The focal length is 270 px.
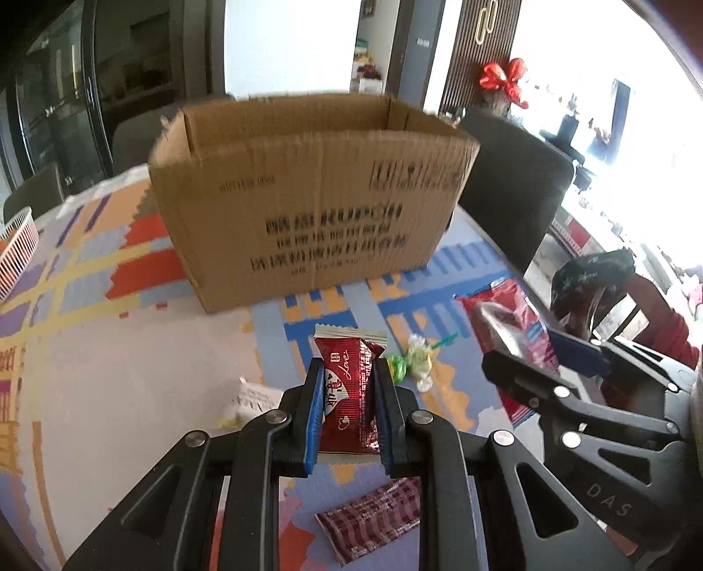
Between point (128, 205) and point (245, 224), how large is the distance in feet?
1.21

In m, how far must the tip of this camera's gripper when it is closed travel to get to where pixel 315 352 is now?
0.09

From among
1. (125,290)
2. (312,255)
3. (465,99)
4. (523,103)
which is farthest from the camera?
(465,99)

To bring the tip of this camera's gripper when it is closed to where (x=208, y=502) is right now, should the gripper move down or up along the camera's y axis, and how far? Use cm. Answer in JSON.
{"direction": "down", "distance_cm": 2.3}

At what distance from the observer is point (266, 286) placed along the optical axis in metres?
0.22

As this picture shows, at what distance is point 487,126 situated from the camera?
0.56m

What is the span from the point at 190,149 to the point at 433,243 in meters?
0.27

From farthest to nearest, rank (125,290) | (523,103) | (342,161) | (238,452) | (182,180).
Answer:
(523,103), (125,290), (342,161), (182,180), (238,452)

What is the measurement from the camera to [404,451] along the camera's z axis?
2.68 inches

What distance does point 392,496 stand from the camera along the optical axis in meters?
0.14

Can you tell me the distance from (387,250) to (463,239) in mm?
155

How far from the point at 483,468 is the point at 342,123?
31.3 centimetres

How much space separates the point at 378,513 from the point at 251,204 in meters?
0.21

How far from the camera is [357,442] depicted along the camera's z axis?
0.10m

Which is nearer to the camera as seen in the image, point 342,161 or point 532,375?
point 532,375

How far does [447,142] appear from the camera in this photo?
0.512 feet

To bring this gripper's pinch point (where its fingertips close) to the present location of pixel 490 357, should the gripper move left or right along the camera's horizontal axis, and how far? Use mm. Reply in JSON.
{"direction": "right", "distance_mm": 72}

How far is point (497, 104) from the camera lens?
1731 mm

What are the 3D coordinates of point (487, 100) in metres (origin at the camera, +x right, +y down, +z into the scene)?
(1.300, -1.847, 1.752)

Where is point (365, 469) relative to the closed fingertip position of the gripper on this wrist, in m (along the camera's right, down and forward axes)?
(0.013, 0.085, 0.031)

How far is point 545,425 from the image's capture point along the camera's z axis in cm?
7.6

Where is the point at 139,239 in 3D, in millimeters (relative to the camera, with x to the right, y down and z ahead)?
(-284, -81, 279)

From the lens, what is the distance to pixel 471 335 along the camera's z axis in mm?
240

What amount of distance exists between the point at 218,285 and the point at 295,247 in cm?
7.0

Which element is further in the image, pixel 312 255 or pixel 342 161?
pixel 312 255

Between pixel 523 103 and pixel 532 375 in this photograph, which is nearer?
pixel 532 375

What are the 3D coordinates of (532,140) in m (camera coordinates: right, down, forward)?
(0.469, -0.403, 0.477)
